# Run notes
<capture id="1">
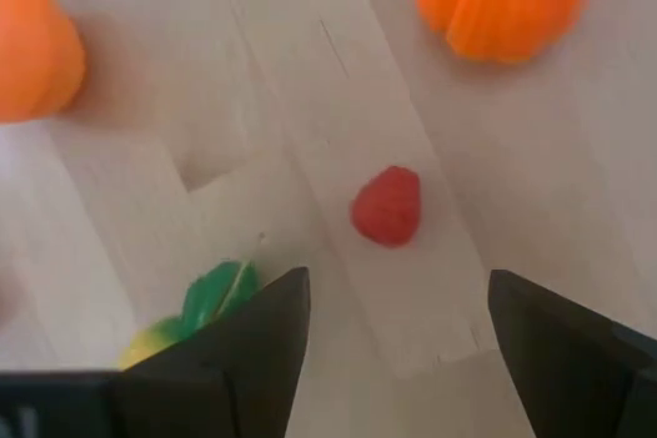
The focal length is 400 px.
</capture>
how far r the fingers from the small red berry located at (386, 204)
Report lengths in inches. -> 1.3 inches
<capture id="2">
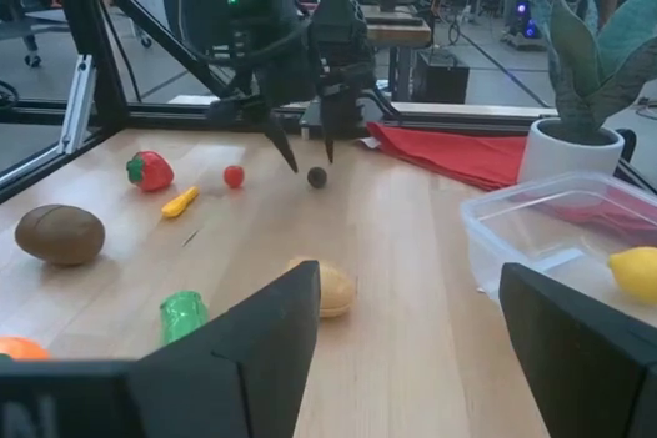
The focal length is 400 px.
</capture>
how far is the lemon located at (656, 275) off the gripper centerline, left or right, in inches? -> 8.2 inches to the right
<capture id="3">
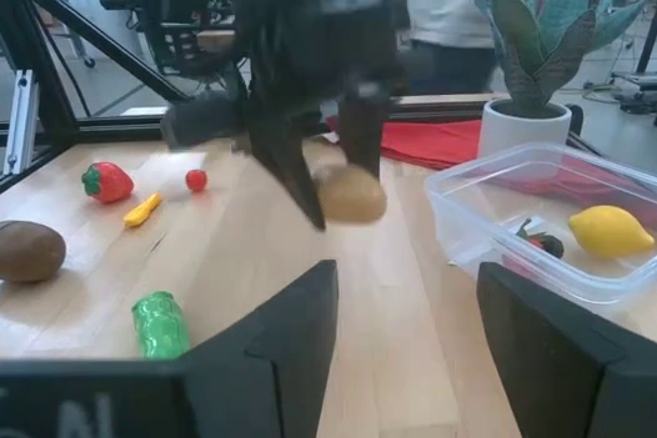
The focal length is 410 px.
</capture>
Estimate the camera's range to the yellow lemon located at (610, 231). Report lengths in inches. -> 12.9 inches
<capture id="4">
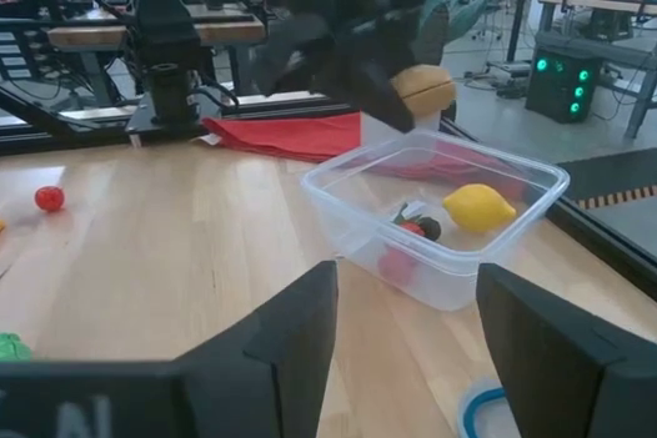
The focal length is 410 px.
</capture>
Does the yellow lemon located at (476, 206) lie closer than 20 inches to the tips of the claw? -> yes
